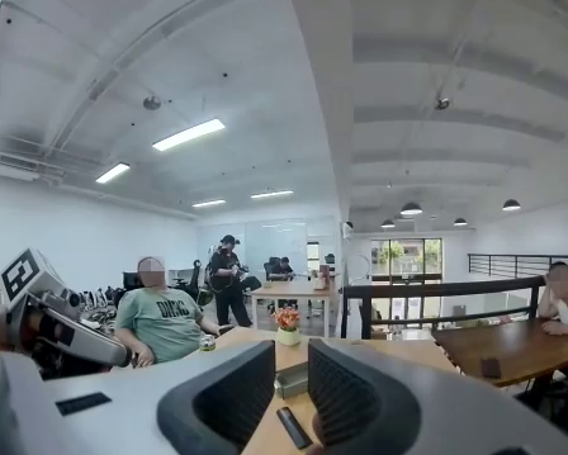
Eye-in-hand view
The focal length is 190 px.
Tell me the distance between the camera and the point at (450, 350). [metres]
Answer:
0.63m
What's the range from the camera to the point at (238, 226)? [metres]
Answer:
6.26m
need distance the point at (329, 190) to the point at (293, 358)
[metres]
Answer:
5.39m
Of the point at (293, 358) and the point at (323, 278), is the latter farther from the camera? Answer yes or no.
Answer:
Yes
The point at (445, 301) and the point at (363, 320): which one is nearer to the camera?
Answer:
The point at (363, 320)
